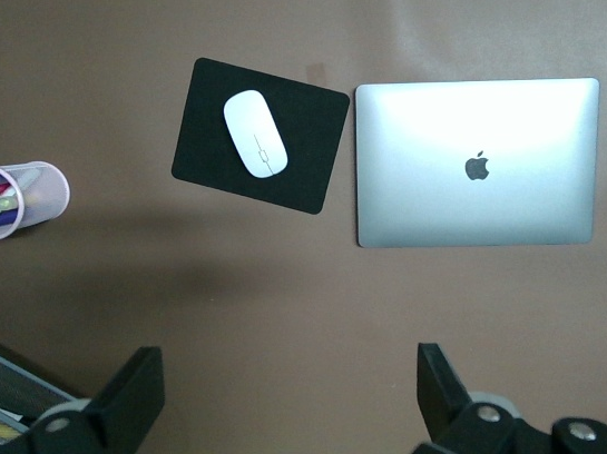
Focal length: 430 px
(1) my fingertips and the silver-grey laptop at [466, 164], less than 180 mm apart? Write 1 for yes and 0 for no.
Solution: 0
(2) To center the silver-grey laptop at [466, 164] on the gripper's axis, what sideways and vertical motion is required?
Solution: right 197 mm; up 63 mm
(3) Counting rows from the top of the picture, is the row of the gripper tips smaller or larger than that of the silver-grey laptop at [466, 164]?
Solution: larger
